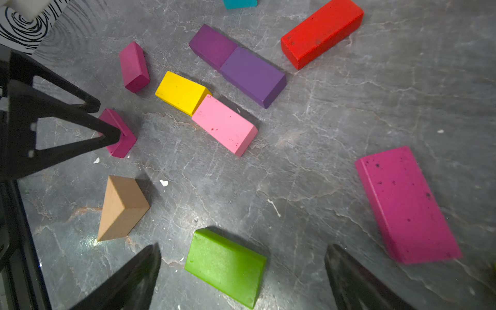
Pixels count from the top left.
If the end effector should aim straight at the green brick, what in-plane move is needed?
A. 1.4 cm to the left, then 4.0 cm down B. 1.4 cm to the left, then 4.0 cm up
A
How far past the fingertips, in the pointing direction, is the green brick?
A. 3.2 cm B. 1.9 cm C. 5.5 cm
B
